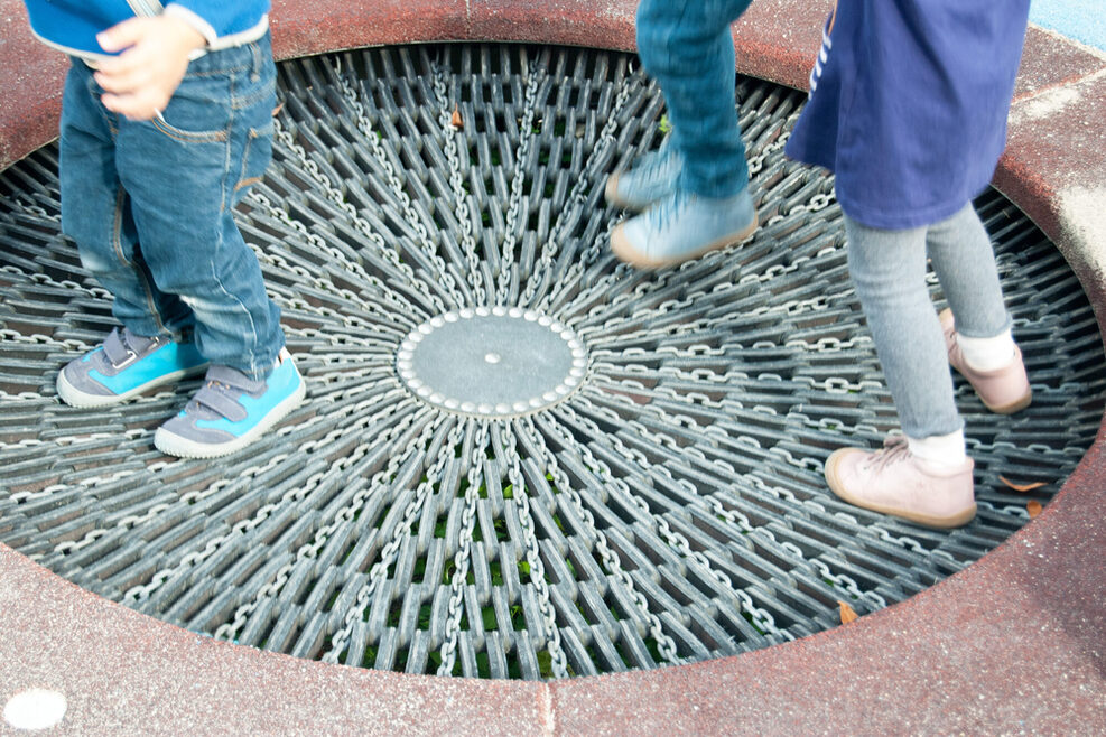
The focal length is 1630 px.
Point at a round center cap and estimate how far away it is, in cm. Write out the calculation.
Location: (492, 361)
Opposite edges: (396, 361), (586, 361)
Size in pixels = 586 − 396 = 190 px
Actual size ≈ 24.8 cm
Depth = focal length × actual size ÷ size in pixels = 1630 × 24.8 ÷ 190 = 212.8 cm
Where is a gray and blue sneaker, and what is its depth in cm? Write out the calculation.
Location: (126, 369)
Opposite edges: (57, 386), (197, 351)
Size in pixels = √((197 − 57)² + (386 − 351)²) = 144 px
Actual size ≈ 17.5 cm
Depth = focal length × actual size ÷ size in pixels = 1630 × 17.5 ÷ 144 = 198.1 cm
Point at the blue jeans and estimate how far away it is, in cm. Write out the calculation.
Location: (177, 206)
Opposite edges: (191, 65), (211, 361)
Size in pixels = √((211 − 191)² + (361 − 65)²) = 297 px
Actual size ≈ 32.4 cm
Depth = focal length × actual size ÷ size in pixels = 1630 × 32.4 ÷ 297 = 177.8 cm
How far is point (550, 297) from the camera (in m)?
2.231
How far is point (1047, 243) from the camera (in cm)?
214.6
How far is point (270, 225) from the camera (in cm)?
229.4
